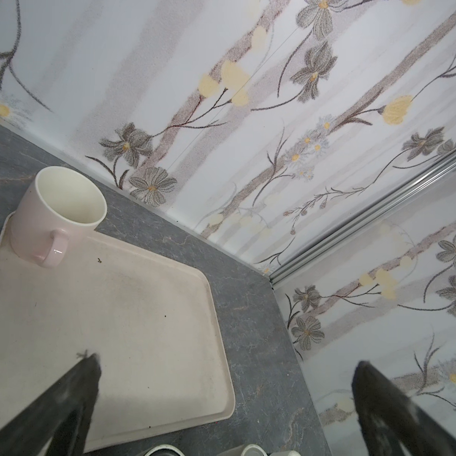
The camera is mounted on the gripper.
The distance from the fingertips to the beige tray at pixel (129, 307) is 33.2 cm.
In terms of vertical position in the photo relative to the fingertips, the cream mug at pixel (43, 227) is further up.
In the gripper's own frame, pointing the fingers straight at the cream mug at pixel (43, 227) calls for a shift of 19.2 cm left and 3.6 cm down.
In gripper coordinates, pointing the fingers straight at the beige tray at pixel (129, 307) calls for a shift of 14.2 cm left and 19.2 cm down.
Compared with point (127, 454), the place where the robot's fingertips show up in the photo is higher.
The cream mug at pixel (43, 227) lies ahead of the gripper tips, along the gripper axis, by 18.0 cm.
